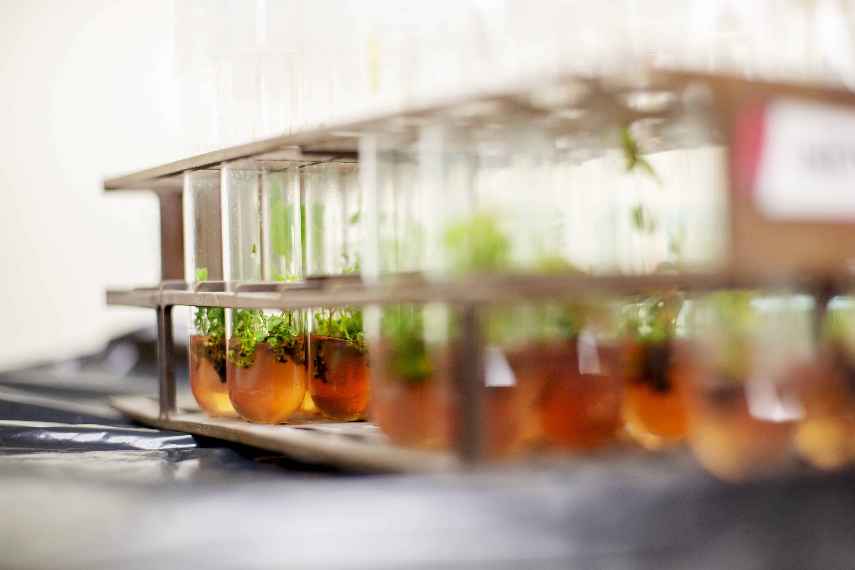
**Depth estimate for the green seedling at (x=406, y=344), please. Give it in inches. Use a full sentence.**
Along the camera's viewing axis, the green seedling at (x=406, y=344) is 15.8 in out.

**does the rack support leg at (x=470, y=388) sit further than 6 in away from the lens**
Yes

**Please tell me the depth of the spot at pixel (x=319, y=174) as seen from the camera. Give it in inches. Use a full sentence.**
By my estimate, the spot at pixel (x=319, y=174) is 19.2 in from the camera.

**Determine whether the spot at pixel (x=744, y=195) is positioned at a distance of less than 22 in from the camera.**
Yes

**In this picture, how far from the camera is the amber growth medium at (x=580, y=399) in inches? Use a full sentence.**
The camera depth at the amber growth medium at (x=580, y=399) is 15.9 in.

